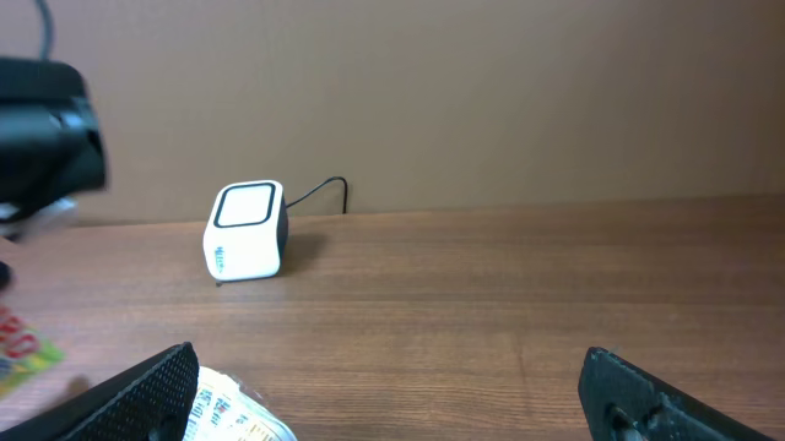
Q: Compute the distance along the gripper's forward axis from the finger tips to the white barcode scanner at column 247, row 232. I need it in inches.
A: 13.8 inches
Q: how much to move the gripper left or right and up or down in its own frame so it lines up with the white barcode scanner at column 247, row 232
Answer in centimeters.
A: left 17.1 centimeters, down 13.9 centimeters
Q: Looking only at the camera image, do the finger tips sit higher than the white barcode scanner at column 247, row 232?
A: no
